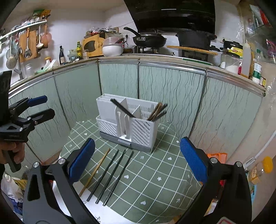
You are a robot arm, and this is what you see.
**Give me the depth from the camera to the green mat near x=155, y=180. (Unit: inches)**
11.4 in

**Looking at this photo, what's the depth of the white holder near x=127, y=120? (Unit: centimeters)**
35.1 cm

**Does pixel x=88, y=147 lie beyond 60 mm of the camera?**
yes

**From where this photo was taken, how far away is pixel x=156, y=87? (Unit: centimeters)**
69.5 cm

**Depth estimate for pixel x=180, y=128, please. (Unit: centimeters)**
71.2 cm

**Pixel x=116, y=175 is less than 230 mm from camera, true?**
no

